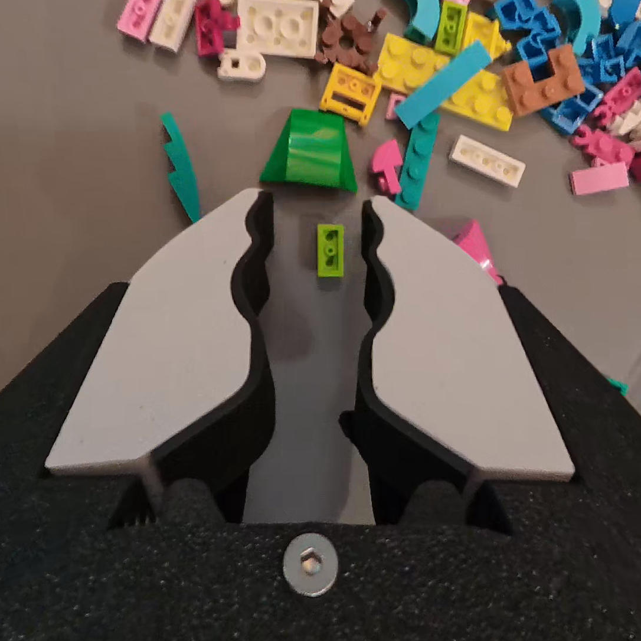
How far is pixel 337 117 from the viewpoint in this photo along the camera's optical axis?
136 mm

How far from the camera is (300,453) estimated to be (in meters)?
0.163

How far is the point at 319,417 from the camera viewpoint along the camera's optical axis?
161 mm

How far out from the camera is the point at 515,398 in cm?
7.5

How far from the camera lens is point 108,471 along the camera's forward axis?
6.6 cm

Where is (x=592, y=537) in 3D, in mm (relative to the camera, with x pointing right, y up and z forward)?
(32, -24, 62)

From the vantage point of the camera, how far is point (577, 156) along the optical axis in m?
0.155

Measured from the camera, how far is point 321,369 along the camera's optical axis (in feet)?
0.520

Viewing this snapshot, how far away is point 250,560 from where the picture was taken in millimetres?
55

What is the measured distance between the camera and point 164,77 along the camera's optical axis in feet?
0.440
